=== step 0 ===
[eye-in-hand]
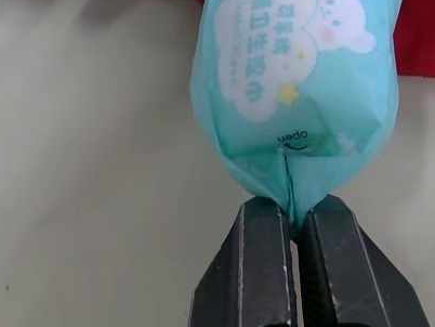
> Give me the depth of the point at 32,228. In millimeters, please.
121 millimetres
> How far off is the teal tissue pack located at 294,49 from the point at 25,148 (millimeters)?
91 millimetres
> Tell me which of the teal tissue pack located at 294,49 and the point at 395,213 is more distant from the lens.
The point at 395,213
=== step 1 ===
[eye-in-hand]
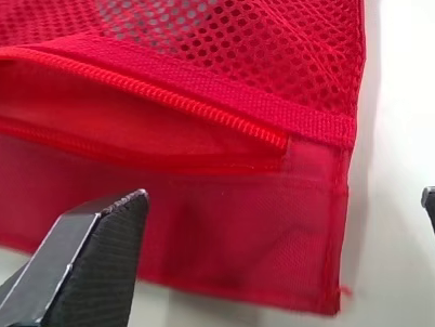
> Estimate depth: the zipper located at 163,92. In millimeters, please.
113 millimetres
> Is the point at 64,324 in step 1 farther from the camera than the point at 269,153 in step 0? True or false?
False
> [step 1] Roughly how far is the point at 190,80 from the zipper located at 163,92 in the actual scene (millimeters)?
9 millimetres
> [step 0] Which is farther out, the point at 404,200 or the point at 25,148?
The point at 25,148
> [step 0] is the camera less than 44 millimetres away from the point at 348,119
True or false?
False
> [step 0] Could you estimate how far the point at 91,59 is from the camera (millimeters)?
145 millimetres
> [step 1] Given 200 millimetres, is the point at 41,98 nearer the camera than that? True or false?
True
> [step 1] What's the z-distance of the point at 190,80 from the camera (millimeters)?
118 millimetres
